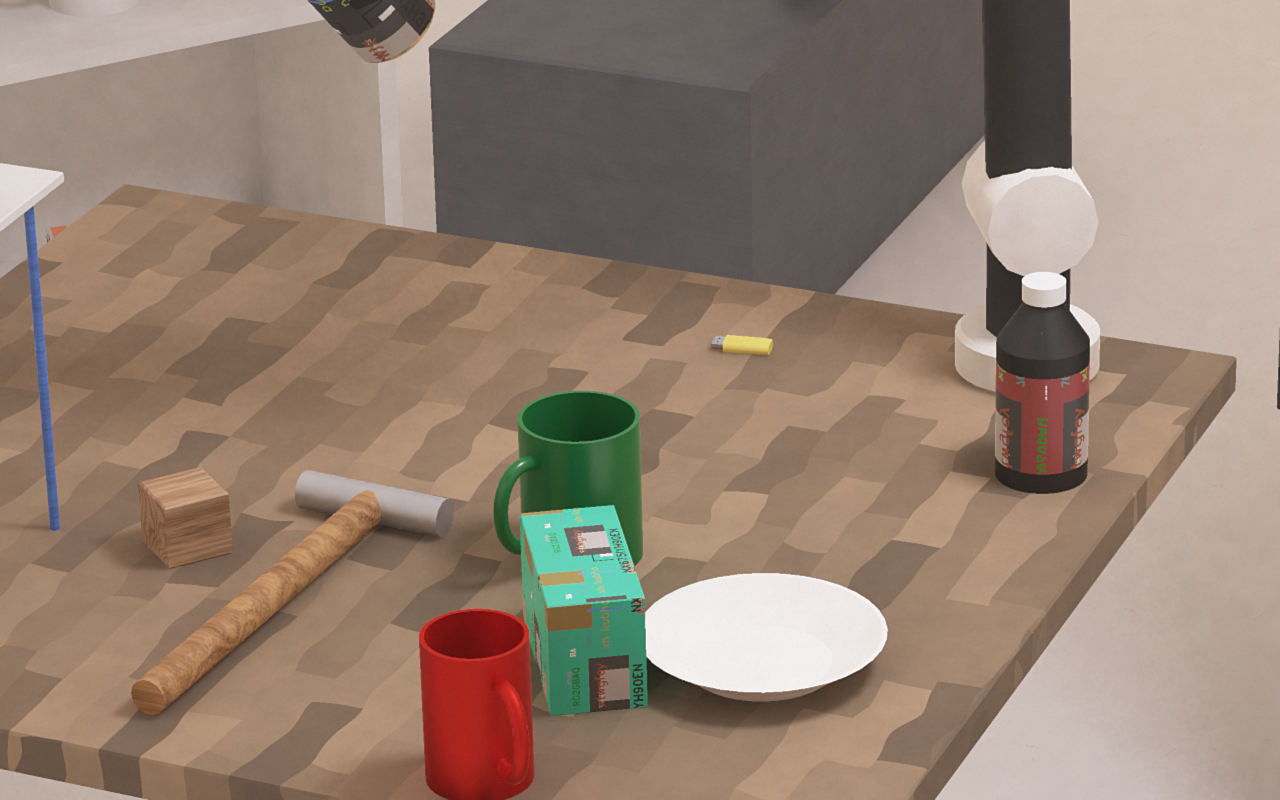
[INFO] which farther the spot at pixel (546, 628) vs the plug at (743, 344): The plug at (743, 344)
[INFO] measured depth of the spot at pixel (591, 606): 3.1 m
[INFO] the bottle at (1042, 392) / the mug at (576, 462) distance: 0.3 m
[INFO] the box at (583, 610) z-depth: 3.1 m
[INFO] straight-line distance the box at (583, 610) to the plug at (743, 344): 0.5 m
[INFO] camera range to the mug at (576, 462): 3.2 m
